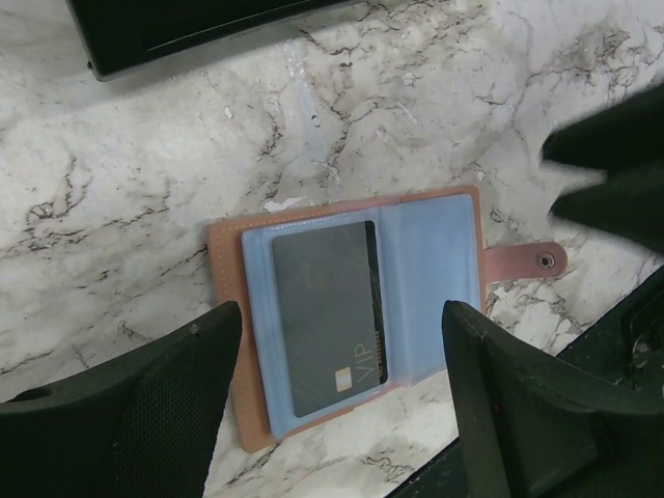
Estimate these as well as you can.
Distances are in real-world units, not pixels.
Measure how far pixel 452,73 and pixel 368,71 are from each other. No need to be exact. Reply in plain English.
I get 6 centimetres.
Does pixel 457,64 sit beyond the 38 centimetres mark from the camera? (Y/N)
N.
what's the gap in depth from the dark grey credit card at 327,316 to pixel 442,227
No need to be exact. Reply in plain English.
Close to 3 centimetres.
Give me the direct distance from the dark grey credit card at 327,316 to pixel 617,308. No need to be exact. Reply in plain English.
29 centimetres
